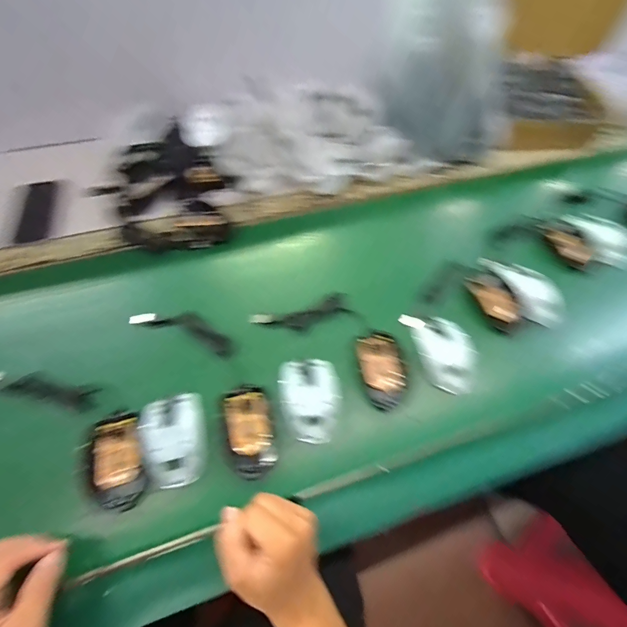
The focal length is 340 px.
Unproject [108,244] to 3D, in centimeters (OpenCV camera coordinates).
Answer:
(-31.3, -10.6, 52.3)

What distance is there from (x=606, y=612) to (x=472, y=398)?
90.7 centimetres

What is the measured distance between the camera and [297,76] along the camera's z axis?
66.6cm

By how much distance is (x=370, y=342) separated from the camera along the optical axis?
1.518ft

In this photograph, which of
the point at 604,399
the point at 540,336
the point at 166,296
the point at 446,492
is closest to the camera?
the point at 446,492

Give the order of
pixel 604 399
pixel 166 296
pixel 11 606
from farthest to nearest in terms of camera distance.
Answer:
pixel 166 296 → pixel 604 399 → pixel 11 606

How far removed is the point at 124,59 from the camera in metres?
0.478

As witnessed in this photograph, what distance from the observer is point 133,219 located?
560 mm

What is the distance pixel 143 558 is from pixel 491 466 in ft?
1.267

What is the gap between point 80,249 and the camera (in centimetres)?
51.2

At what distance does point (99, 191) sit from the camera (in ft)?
1.889

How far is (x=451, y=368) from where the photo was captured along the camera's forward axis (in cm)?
44.0

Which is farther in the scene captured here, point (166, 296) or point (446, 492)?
point (166, 296)

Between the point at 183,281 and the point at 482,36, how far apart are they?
0.562 m

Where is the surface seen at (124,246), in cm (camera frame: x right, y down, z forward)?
(-29.0, -10.3, 52.7)

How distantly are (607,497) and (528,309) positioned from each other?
1.332ft

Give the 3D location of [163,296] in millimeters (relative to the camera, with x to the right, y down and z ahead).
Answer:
(-259, -30, 589)

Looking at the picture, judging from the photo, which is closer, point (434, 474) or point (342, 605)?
point (434, 474)

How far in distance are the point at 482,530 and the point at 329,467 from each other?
959 mm

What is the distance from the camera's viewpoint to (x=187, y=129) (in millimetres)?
641

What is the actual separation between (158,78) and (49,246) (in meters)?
0.326

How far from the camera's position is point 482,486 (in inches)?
15.51

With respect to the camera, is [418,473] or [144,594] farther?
[418,473]
